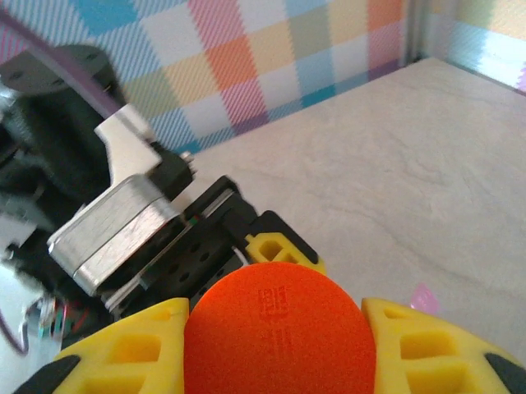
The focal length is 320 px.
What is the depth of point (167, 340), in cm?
6.9
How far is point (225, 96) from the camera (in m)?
0.696
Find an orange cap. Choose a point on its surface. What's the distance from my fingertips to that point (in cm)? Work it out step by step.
Where the fingertips would meet: pixel (264, 319), depth ≈ 9.3 cm
Orange cap: pixel (274, 328), depth ≈ 7.2 cm
Ahead = object depth - fingertip depth = 7.2 - 9.3 = -2.1 cm
Right of the fingertips ≈ 0.2 cm
Down from the fingertips ≈ -0.6 cm
Total distance = √(ahead² + right² + down²) = √((-2.1)² + 0.2² + (-0.6)²) = 2.2 cm
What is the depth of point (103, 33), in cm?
55.1
